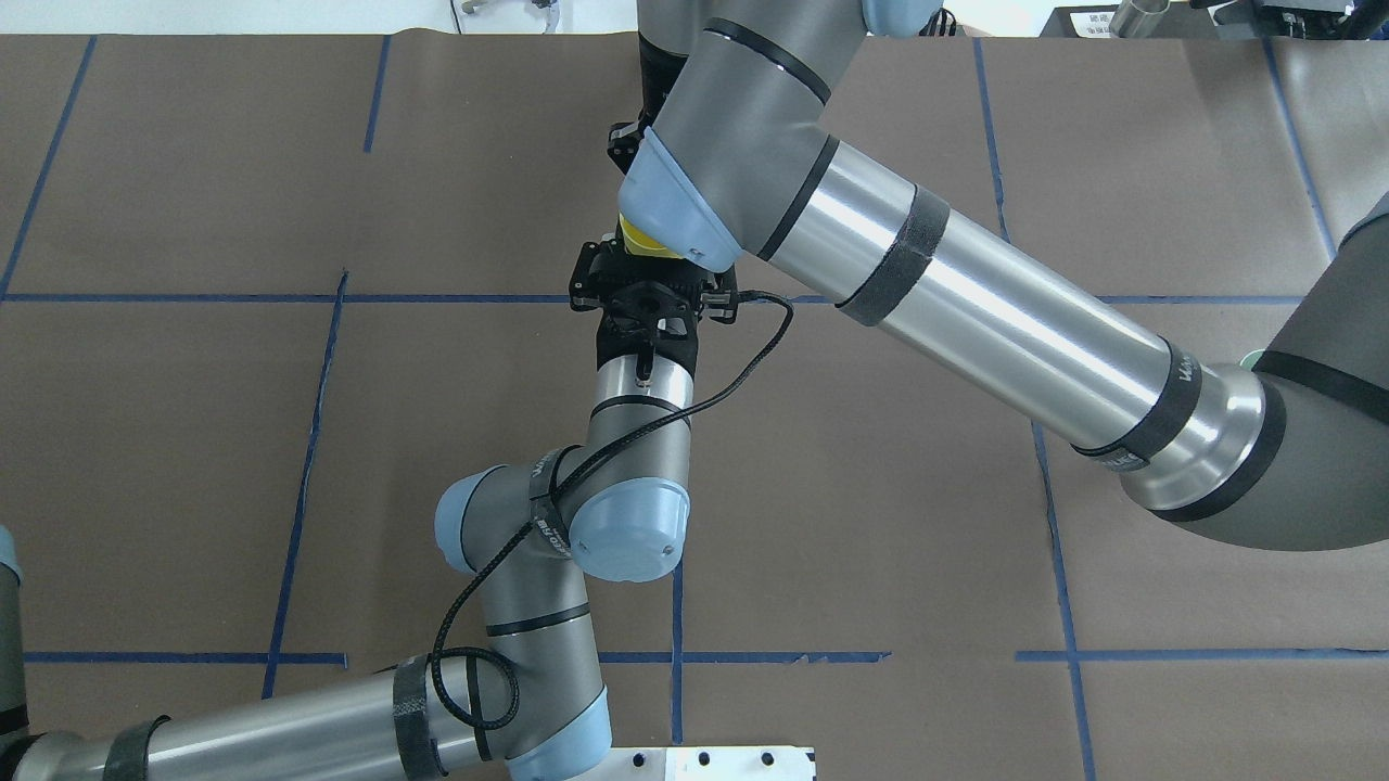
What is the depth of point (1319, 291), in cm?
43.9
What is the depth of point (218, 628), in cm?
76.1
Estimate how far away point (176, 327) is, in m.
0.88
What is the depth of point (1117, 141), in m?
0.98
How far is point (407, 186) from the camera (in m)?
0.95
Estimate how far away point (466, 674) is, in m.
0.52
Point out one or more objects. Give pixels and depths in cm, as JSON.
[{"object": "metal cup", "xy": [1134, 20], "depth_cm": 107.7}]
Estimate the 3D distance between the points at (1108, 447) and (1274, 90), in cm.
92.7
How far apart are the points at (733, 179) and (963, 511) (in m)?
0.56
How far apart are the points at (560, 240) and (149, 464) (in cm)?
51.2
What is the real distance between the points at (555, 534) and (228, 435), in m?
0.52
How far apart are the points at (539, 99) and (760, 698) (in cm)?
78.0
